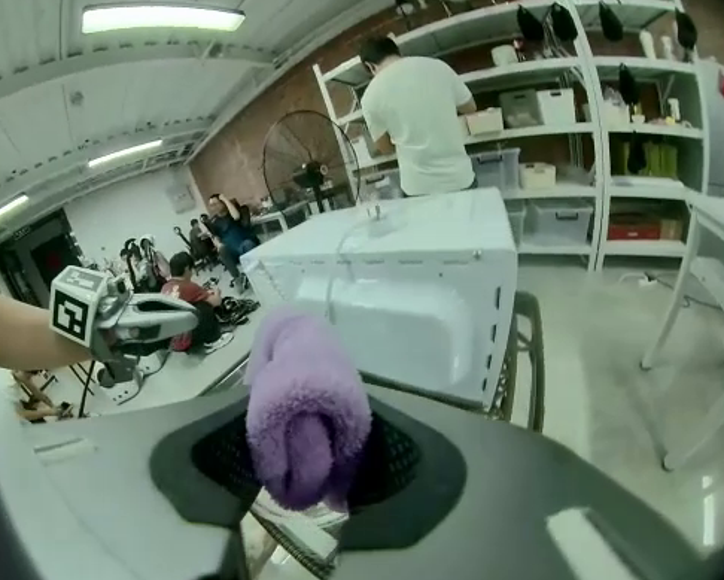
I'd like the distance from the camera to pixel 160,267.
About 2.469 m from the camera.
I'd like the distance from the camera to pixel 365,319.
About 0.277 m from the camera.
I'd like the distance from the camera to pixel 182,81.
About 1.523 m from the camera.
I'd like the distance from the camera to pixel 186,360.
About 1.601 m from the camera.
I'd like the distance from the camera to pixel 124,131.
About 1.690 m from the camera.
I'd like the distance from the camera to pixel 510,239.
About 0.202 m from the camera.
